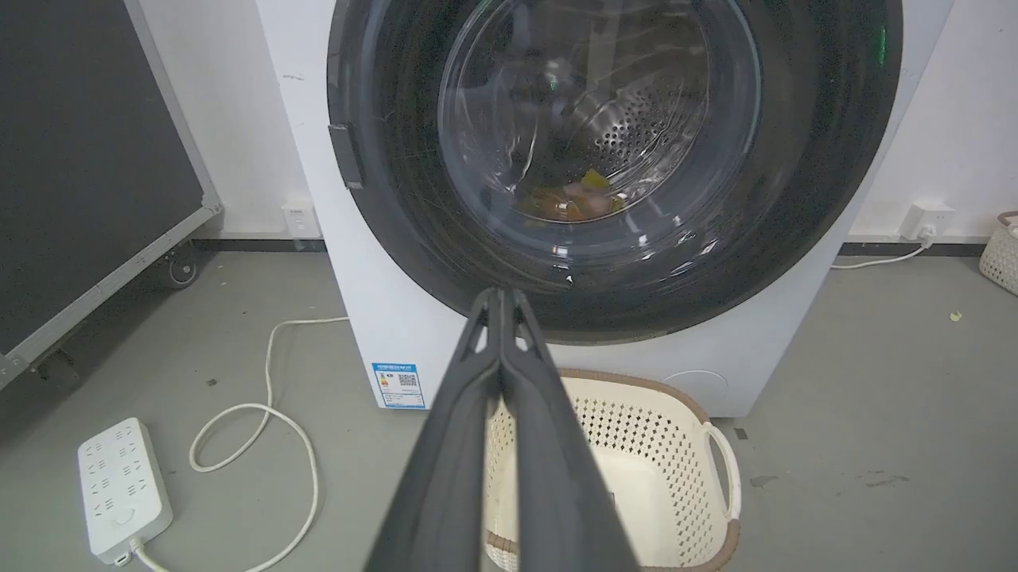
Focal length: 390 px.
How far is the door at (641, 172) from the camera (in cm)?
36.3
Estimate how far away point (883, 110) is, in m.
0.30
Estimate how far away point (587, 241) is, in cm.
47.3
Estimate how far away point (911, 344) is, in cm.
77.1
